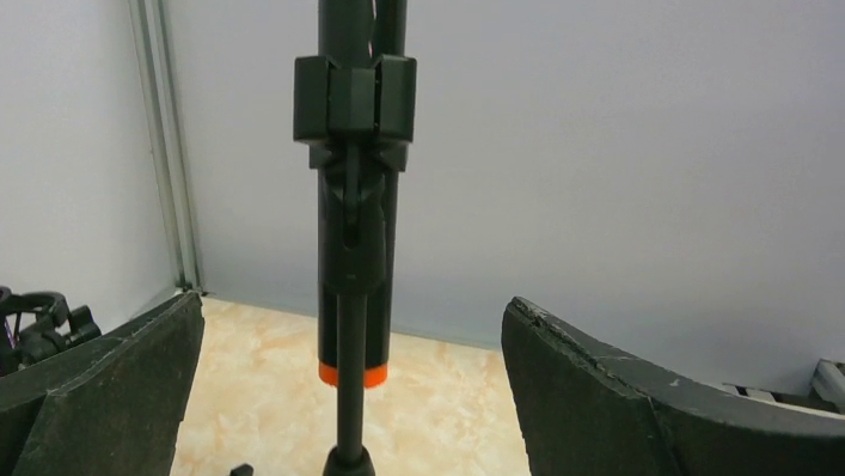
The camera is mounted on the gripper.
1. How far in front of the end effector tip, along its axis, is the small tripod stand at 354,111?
Approximately 49 mm.
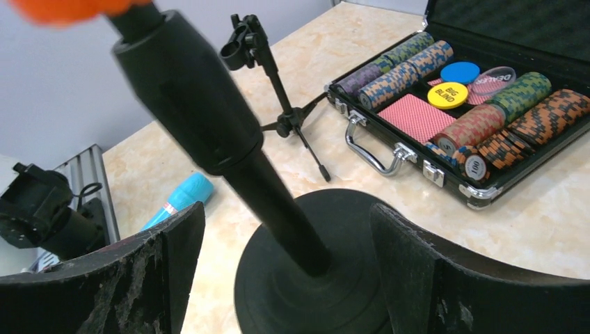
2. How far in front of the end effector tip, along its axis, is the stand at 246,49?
Approximately 251 mm.
